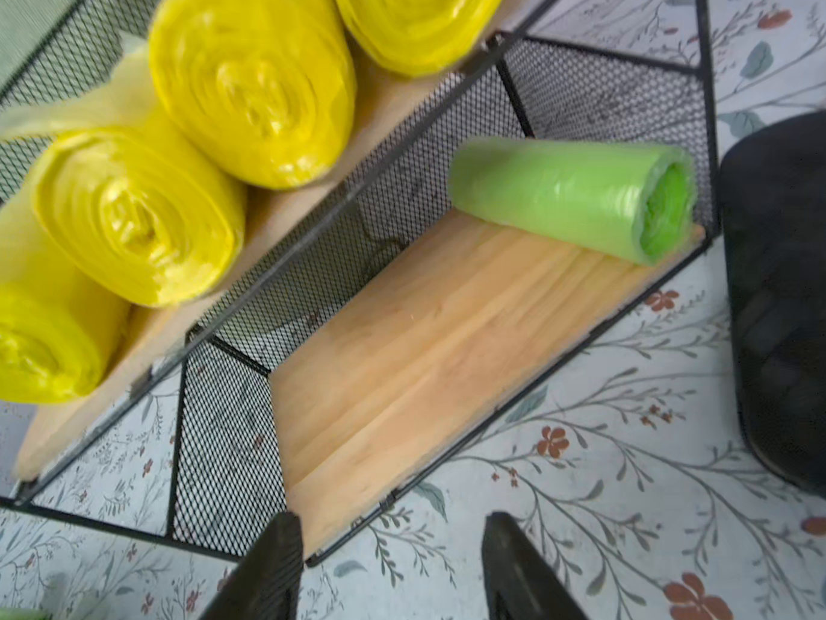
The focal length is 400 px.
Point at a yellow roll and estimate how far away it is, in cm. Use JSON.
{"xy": [252, 68], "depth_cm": 9.9}
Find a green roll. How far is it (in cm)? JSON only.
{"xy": [609, 197], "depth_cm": 19.0}
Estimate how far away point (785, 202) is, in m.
0.168
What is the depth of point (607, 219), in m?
0.192
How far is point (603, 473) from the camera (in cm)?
19.1
